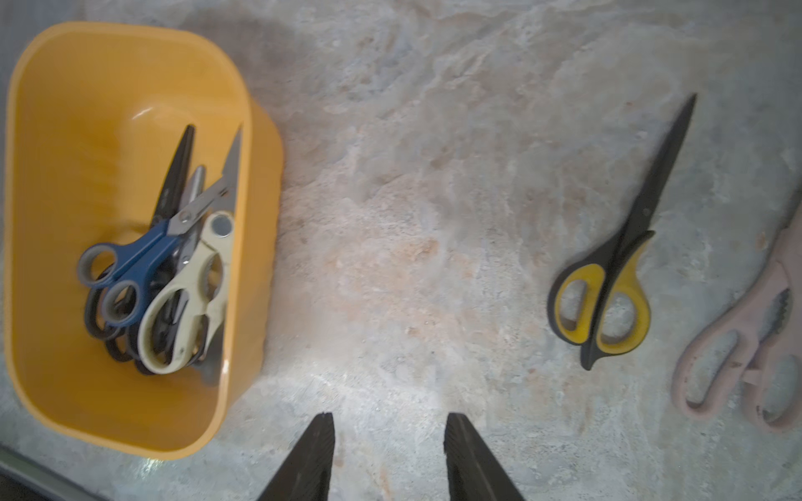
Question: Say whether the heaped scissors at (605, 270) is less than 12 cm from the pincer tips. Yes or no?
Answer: No

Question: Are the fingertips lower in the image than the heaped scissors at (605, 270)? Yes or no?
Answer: Yes

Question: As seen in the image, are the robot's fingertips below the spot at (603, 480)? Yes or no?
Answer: No

